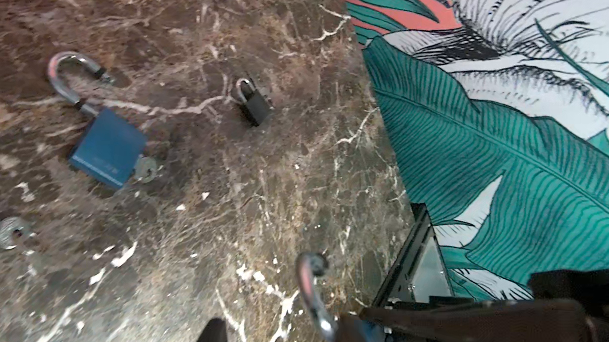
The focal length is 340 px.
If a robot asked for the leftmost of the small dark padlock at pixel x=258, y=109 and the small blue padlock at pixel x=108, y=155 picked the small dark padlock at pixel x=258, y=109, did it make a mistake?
yes
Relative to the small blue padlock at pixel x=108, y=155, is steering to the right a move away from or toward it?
away from
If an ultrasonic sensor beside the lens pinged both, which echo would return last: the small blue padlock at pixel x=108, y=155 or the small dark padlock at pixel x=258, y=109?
the small dark padlock
